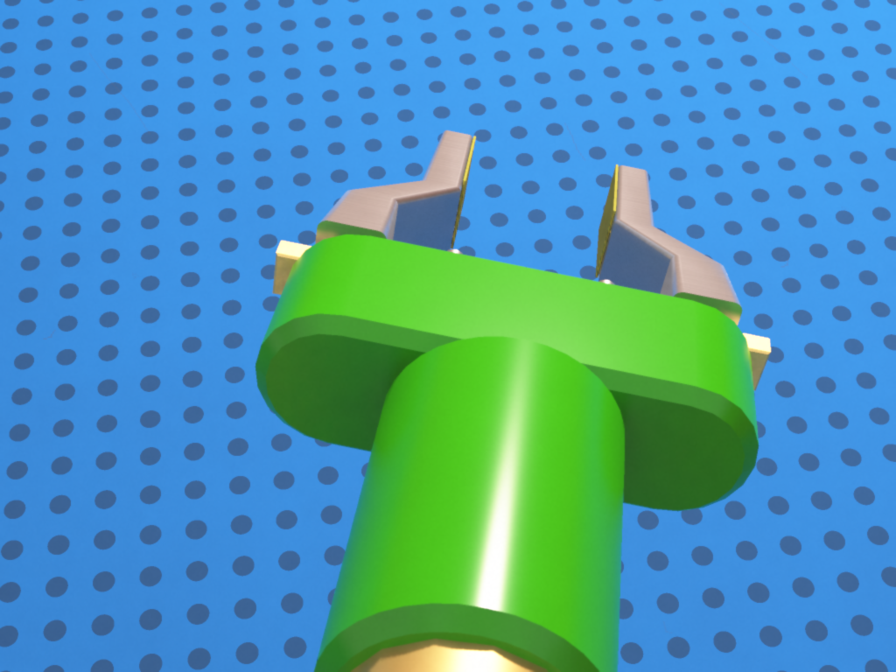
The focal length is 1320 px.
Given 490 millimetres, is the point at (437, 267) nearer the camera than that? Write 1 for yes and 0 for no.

1

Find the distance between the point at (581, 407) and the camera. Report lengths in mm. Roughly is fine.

245

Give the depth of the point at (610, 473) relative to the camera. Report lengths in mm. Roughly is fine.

242

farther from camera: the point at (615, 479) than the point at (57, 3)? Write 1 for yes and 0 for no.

0

